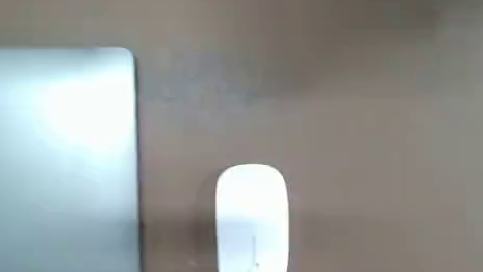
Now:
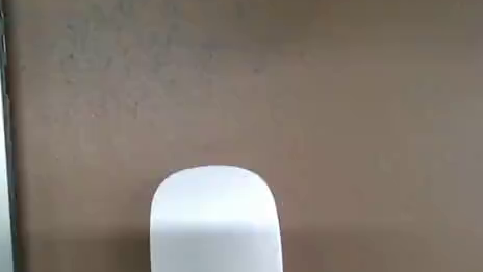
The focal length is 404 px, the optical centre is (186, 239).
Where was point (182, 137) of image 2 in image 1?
[233, 149]
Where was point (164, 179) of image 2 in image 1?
[223, 173]
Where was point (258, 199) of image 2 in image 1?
[275, 185]
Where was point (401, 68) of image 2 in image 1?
[358, 109]
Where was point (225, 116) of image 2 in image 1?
[257, 137]
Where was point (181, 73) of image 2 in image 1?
[233, 113]
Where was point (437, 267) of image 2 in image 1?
[378, 223]
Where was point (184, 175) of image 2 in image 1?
[234, 171]
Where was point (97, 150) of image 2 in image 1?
[185, 157]
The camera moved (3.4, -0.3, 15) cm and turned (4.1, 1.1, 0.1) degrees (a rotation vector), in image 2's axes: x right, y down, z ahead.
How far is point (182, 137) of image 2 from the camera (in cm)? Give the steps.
Same point in image 1: (233, 149)
Lens distortion: small
Corrected for the turn = (233, 149) rotated by (-4.1, -1.1, -0.1) degrees = (224, 179)
Parallax in x = 224 - 182 = 42 px
Pixels from centre = 224 - 186 = 38 px
Depth = (focal length * move right - pixels from centre * move ahead) / parallax = (404 * 3.4 - 38 * 15) / 42 = (1373.6 - 570) / 42 = 803.6 / 42 = 19.1 cm
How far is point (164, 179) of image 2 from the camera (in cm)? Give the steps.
Same point in image 1: (223, 173)
Lens distortion: small
Corrected for the turn = (223, 173) rotated by (-4.1, -1.1, -0.1) degrees = (215, 202)
Parallax in x = 215 - 164 = 51 px
Pixels from centre = 215 - 186 = 29 px
Depth = (focal length * move right - pixels from centre * move ahead) / parallax = (404 * 3.4 - 29 * 15) / 51 = (1373.6 - 435) / 51 = 938.6 / 51 = 18.4 cm
